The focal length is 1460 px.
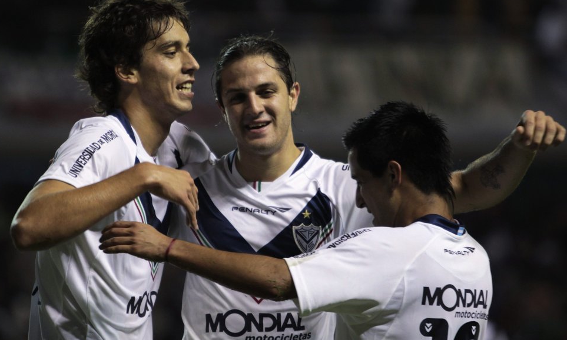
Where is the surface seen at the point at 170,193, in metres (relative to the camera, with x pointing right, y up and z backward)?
(-0.45, -0.09, -5.77)

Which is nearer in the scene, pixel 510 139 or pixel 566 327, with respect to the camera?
pixel 510 139

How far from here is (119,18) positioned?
7.84m

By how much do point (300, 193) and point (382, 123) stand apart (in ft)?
4.69

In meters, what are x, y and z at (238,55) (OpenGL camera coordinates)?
(-0.24, 0.61, -7.74)

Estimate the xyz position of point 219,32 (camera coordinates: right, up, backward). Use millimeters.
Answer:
(-922, 1993, -21219)

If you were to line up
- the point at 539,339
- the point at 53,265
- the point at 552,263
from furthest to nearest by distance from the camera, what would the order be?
1. the point at 552,263
2. the point at 539,339
3. the point at 53,265

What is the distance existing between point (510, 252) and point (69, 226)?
1675cm

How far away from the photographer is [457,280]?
19.7 ft

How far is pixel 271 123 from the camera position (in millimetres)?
7652

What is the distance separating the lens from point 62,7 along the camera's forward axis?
74.4ft

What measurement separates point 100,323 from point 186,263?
53.1 inches

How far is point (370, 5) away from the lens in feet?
75.3

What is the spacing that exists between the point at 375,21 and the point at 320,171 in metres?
15.1

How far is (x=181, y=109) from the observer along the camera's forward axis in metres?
7.68

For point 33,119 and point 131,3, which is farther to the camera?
point 33,119

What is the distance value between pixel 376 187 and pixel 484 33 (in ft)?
55.2

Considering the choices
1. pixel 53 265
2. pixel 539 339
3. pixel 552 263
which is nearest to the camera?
pixel 53 265

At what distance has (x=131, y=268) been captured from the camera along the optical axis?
22.8 feet

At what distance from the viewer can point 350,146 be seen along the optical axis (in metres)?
6.50

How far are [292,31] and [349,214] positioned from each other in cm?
1475

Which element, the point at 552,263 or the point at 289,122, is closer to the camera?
the point at 289,122

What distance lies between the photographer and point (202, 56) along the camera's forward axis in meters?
21.3
